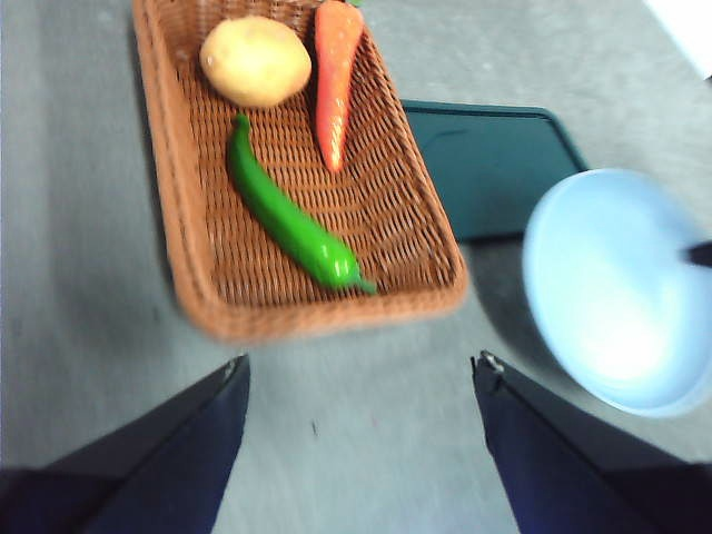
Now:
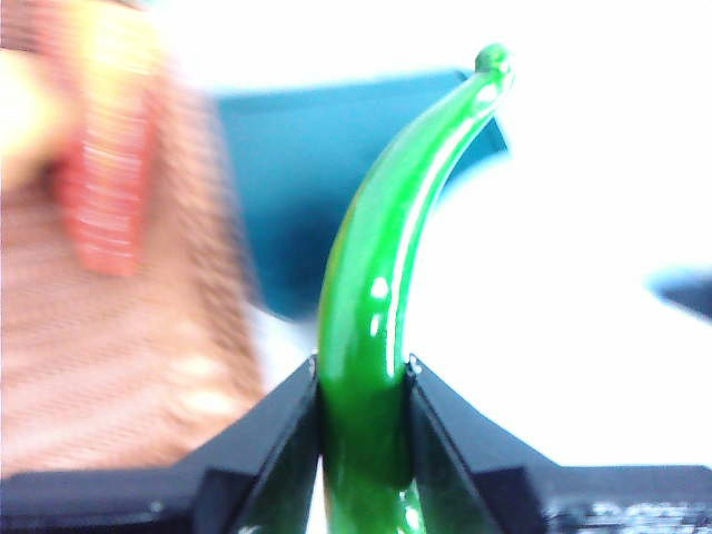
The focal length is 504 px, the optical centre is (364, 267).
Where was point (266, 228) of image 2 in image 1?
hidden
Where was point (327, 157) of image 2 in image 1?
[464, 156]
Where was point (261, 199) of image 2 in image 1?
hidden
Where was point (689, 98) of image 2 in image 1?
out of view
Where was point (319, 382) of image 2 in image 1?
on the gripper
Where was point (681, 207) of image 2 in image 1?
out of view
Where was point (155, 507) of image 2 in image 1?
on the gripper
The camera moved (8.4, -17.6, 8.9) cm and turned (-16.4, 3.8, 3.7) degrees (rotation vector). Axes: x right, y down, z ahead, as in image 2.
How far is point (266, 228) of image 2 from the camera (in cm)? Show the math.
In image 1: hidden, so can't triangulate
Estimated depth ≈ 33.9 cm
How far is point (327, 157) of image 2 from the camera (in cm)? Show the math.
In image 1: (464, 156)
Lens distortion: small
Without the rotation = (464, 156) rotated by (16.4, -3.8, -3.7) degrees = (426, -14)
Disparity in y = -14 − 157 = -171 px
Pixels from centre = -14 − 267 = -281 px
Depth = (focal length × move down − pixels from centre × move ahead) ÷ disparity = (504 × (-17.6) − (-281) × 8.9) ÷ (-171) = (-8870.4 − (-2500.9)) ÷ (-171) = -6369.5 ÷ (-171) = 37.2 cm
